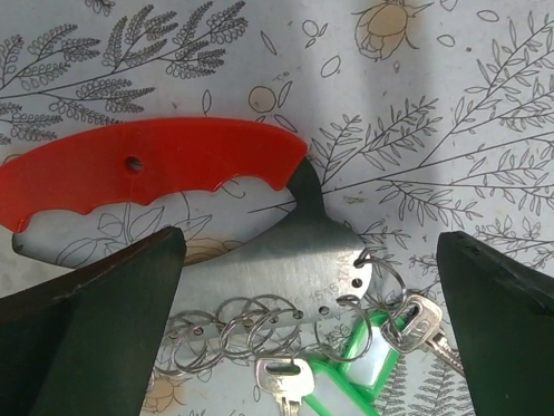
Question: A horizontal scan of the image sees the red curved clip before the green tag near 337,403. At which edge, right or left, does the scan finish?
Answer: Right

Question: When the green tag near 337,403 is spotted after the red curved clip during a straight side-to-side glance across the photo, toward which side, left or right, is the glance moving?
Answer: Right

